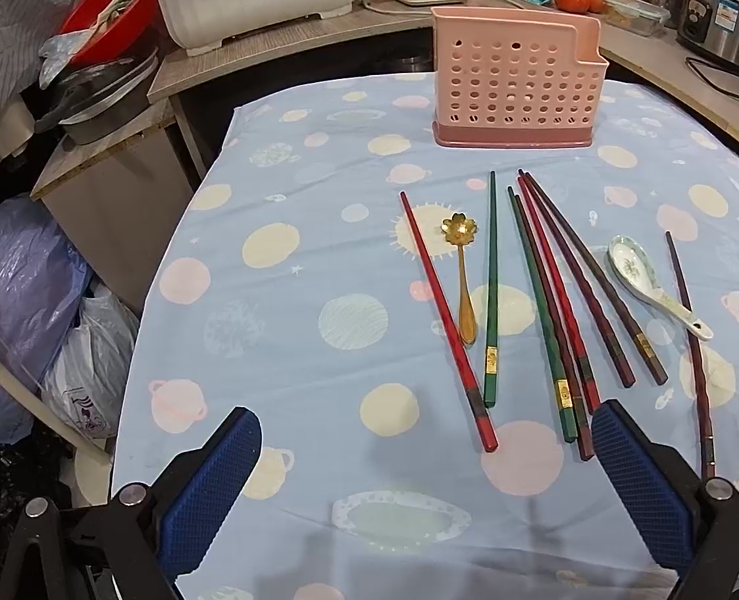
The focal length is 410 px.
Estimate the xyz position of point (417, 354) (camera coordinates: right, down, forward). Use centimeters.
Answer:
(3.1, 3.6, 26.0)

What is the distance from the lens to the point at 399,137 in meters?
0.431

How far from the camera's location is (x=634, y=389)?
21.7 cm

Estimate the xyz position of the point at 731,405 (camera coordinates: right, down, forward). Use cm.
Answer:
(24.7, 7.8, 19.0)

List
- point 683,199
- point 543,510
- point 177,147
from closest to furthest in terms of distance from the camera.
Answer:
point 543,510 → point 683,199 → point 177,147

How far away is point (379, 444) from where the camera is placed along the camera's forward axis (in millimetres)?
227

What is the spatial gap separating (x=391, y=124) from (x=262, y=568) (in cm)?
45.6

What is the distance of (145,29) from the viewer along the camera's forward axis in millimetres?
623

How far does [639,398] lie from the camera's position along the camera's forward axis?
8.39 inches

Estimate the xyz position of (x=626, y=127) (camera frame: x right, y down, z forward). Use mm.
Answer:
(329, -228, 417)

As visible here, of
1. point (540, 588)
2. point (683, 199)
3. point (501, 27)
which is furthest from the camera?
point (683, 199)

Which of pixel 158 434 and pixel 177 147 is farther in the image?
pixel 177 147

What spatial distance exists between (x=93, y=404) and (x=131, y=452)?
2.499ft

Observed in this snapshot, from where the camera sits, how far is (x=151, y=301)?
31.1 cm

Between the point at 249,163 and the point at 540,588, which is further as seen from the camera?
the point at 249,163

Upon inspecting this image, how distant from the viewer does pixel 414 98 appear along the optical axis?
0.495 m

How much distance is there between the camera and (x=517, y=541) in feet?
0.586

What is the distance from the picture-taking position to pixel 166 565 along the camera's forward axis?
60 millimetres

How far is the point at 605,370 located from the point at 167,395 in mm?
301

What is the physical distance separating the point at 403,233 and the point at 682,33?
0.895 m

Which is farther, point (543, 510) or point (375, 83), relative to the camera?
point (375, 83)

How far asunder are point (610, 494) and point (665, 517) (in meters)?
0.159

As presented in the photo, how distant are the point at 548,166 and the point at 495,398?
10.50 inches
